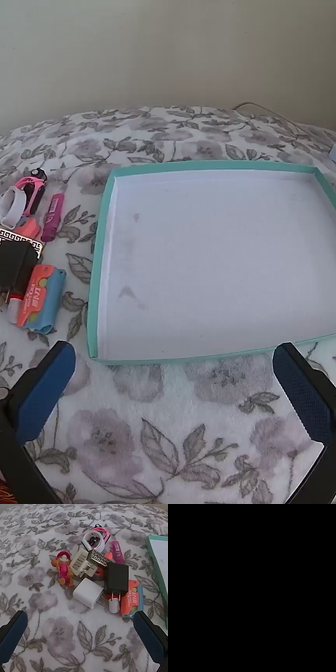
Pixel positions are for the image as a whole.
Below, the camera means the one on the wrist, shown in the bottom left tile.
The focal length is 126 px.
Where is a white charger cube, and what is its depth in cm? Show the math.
Pixel: (87, 593)
Endpoints: (77, 586), (98, 599)
Span in pixels = sqrt((98 - 77)^2 + (599 - 586)^2) = 25 px
Actual span: about 4.4 cm
Distance from the camera = focal length * actual span / span in pixels = 126 * 4.4 / 25 = 22.2 cm
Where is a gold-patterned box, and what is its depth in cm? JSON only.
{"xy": [98, 559], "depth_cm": 22.4}
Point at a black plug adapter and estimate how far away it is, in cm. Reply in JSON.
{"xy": [116, 579], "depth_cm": 20.0}
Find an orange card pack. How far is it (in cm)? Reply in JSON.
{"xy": [132, 598], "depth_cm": 20.2}
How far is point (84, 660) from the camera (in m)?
0.170
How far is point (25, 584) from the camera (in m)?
0.273
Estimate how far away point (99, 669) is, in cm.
15.7
